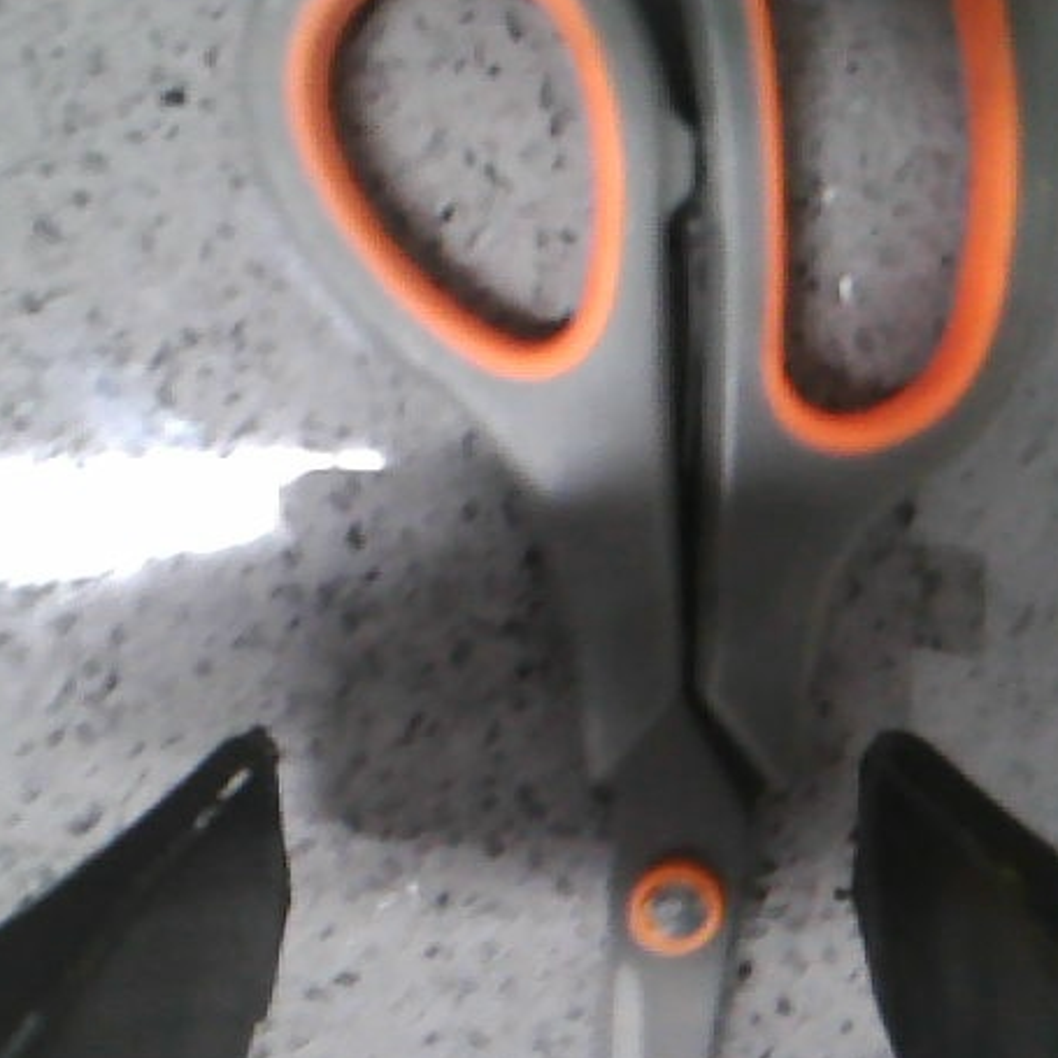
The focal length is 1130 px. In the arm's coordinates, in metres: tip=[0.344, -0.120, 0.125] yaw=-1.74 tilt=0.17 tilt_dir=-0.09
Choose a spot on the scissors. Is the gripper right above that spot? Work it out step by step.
Scissors: at (705, 498)
Spot straight below the gripper: (585, 763)
Offset right in the image: about 0.014 m
Offset up in the image: about 0.031 m
Image right, in the arm's axes = (cos(yaw), sin(yaw)) = (cos(-1.74), sin(-1.74)) = (-0.168, -0.986)
Image up, in the arm's axes = (-sin(yaw), cos(yaw)) = (0.986, -0.168)
Move = offset right * image right + offset up * image up = 0.014 * (-0.168, -0.986) + 0.031 * (0.986, -0.168) = (0.028, -0.019) m
Goal = tip + move = (0.344, -0.120) + (0.028, -0.019) = (0.372, -0.139) m
Length of the move = sqrt(0.028^2 + (-0.019)^2) = 0.034 m
Lined up (within 0.02 m)? 0.034 >= 0.02, so no
